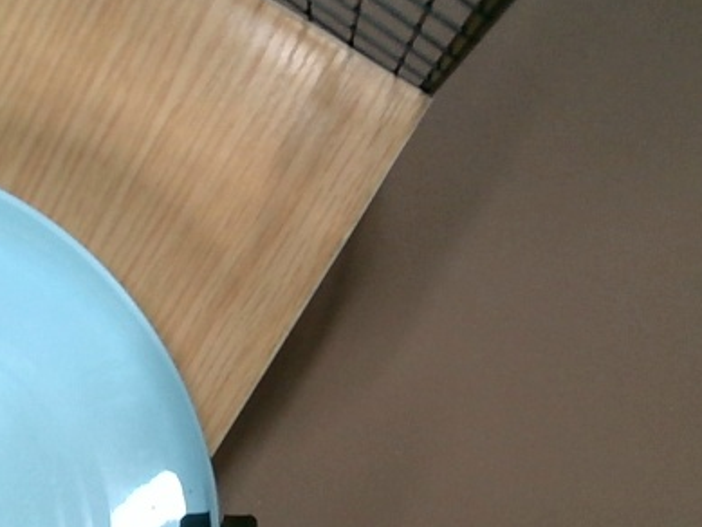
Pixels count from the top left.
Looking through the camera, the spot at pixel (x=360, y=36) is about 16 centimeters away.
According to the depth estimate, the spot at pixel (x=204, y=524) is 15 centimeters from the camera.
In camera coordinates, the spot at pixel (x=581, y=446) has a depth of 34 centimeters.
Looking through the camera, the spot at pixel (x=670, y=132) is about 33 centimeters away.
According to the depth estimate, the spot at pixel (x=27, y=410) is 15 centimeters from the camera.
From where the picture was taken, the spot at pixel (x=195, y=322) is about 17 centimeters away.
